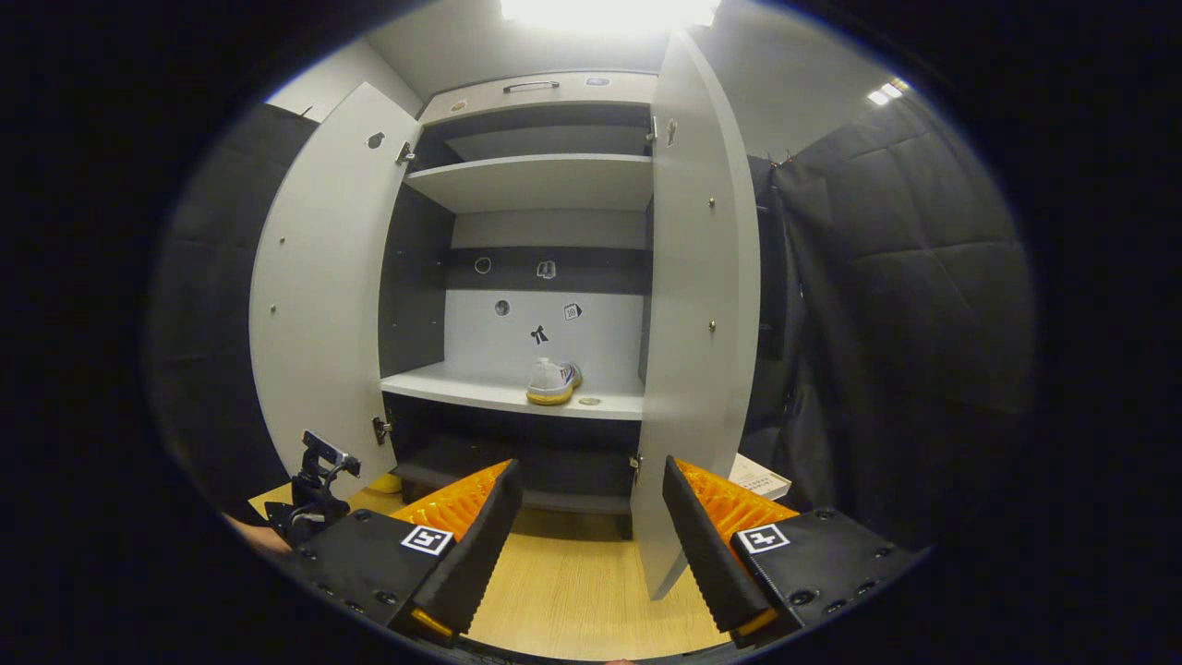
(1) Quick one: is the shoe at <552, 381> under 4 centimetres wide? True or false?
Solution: false
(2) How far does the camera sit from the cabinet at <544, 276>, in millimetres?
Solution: approximately 674 millimetres
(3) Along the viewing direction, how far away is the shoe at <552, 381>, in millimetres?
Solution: approximately 426 millimetres
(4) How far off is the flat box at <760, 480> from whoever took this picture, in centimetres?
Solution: approximately 55.1 centimetres
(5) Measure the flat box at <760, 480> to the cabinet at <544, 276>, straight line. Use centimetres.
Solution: approximately 76.6 centimetres
